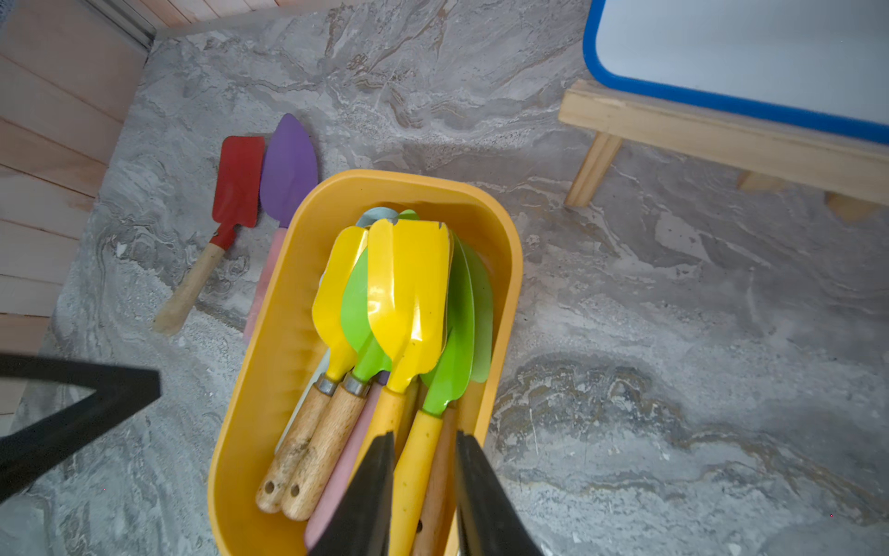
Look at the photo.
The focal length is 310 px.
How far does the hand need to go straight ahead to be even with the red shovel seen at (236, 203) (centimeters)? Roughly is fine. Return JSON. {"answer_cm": 26}
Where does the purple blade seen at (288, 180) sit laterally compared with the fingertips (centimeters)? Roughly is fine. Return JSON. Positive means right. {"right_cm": -14}
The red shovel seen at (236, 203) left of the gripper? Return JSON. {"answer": true}
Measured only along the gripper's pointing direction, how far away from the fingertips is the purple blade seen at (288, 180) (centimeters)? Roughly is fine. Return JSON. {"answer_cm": 25}
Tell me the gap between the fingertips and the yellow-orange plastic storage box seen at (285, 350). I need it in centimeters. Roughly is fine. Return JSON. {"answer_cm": 18}
